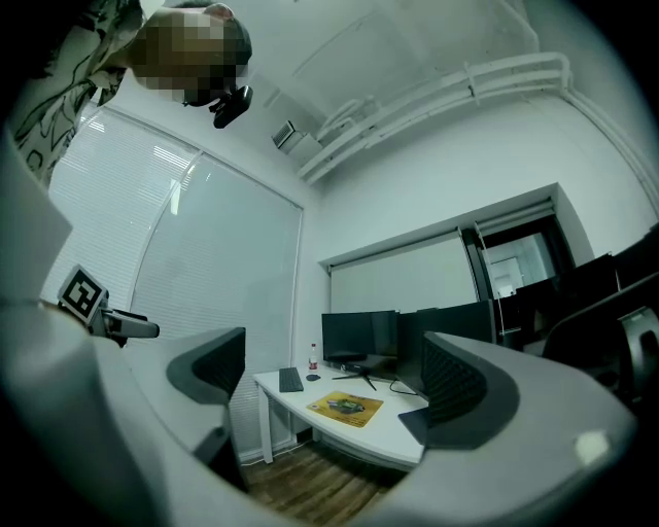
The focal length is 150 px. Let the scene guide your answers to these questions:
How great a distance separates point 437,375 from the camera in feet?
0.25

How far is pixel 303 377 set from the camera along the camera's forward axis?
0.93 meters

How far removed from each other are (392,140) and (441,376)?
7.031 ft

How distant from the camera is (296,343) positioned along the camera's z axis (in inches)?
48.21

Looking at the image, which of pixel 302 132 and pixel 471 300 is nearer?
pixel 471 300

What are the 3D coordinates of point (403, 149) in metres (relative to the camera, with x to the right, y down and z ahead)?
(0.770, -1.146, 1.342)

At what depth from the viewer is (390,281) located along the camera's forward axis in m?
1.23

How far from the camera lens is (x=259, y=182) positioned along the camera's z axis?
133.8 cm

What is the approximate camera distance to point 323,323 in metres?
1.15

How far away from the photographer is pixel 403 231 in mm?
1116

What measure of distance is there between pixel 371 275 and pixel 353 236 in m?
0.40

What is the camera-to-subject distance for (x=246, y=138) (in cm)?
130.4

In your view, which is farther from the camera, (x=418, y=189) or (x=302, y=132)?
(x=302, y=132)

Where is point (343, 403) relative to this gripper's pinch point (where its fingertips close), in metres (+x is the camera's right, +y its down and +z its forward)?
(0.073, 0.627, 0.470)

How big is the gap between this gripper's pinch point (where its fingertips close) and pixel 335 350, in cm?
109.7

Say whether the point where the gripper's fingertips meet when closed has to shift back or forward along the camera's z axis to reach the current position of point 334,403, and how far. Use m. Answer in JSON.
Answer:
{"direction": "forward", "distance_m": 0.474}

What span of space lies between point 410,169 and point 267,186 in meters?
1.37

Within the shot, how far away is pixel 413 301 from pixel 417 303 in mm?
34

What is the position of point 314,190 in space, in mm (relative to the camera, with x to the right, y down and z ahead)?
(-193, -900, 1945)

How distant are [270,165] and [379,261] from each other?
59.74 inches

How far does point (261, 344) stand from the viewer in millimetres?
1034

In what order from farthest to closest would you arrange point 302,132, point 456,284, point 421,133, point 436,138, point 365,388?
point 302,132 → point 421,133 → point 436,138 → point 456,284 → point 365,388

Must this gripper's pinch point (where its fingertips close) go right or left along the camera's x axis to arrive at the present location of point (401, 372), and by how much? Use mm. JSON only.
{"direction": "right", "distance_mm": 334}

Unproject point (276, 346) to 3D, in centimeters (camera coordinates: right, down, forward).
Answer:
(-42.2, 69.5, 111.9)

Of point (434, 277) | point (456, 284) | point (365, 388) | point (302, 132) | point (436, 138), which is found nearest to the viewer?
point (365, 388)

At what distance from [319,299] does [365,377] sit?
33.50 inches

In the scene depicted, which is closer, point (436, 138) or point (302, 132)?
point (436, 138)
